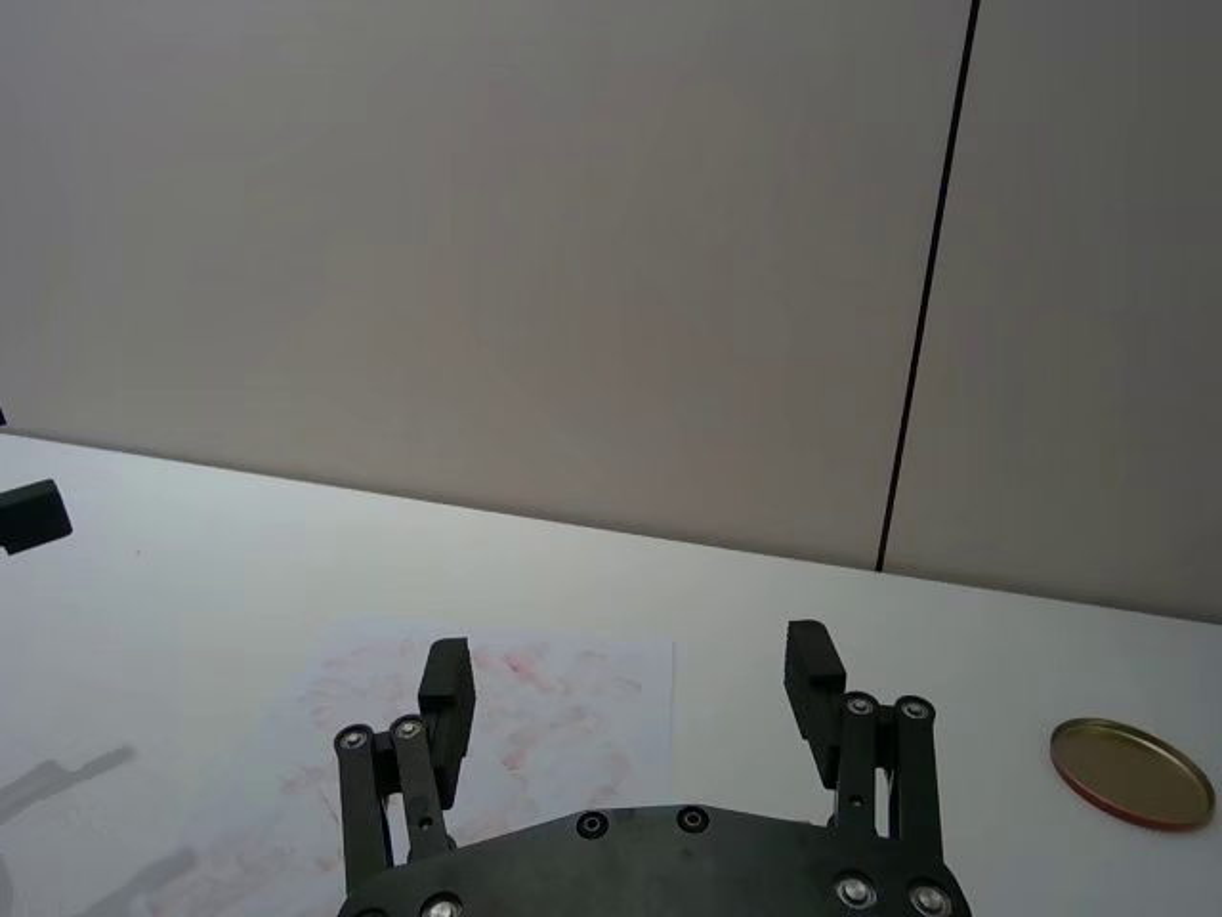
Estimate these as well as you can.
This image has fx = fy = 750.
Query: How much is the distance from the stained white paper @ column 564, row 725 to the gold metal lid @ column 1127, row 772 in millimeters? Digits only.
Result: 275
